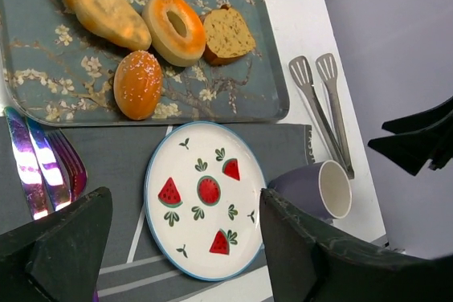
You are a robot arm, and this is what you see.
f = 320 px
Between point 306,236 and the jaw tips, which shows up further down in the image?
point 306,236
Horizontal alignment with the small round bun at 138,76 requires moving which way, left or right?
left
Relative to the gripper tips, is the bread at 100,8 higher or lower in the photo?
higher
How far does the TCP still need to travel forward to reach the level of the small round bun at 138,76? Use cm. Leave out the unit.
20.8
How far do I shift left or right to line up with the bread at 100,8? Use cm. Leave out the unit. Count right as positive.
-9.9
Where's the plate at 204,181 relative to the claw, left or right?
right
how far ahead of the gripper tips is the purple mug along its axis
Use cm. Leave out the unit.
15.4
